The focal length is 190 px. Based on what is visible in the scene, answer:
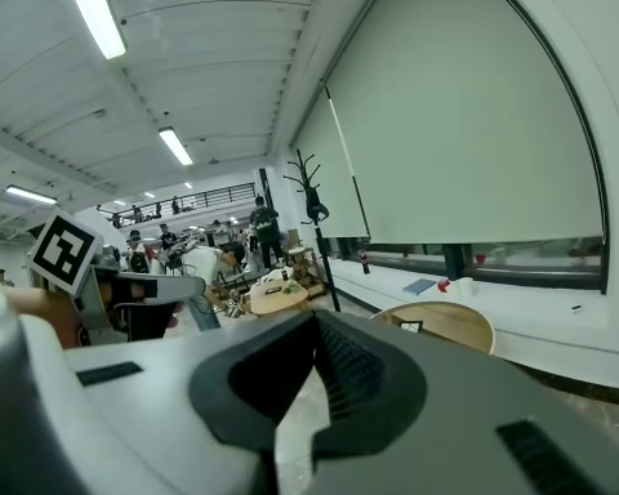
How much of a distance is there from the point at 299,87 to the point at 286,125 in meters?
0.905

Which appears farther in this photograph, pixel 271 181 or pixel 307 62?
pixel 271 181

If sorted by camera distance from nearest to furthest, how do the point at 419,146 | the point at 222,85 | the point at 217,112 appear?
the point at 419,146 < the point at 222,85 < the point at 217,112

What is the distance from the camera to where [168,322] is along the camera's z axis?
20.8cm

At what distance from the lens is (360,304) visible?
2.140 m

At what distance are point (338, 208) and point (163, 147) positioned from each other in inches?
119.86

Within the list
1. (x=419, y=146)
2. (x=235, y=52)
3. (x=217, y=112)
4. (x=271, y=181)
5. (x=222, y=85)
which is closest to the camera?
(x=419, y=146)

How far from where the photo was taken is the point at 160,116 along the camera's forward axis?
1.858m

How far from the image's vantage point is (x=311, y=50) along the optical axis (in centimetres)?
133.3

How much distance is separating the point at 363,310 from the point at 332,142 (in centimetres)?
192.1

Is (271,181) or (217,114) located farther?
(271,181)

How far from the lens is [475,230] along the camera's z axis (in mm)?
885

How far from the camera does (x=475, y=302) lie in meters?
0.875

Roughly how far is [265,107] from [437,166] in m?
2.628

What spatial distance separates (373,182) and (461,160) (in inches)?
32.57

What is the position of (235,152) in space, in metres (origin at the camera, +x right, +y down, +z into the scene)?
(-1.579, -1.941, 3.641)

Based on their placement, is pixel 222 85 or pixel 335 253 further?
pixel 335 253

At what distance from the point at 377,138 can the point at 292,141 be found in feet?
7.714

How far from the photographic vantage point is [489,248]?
1109 mm

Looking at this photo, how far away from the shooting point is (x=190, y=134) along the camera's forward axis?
2519mm

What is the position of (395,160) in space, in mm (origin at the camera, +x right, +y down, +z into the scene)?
(644, -640, 1283)

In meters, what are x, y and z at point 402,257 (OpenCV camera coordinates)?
(0.950, 0.117, 1.879)

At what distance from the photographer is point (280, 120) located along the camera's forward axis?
2.634 m
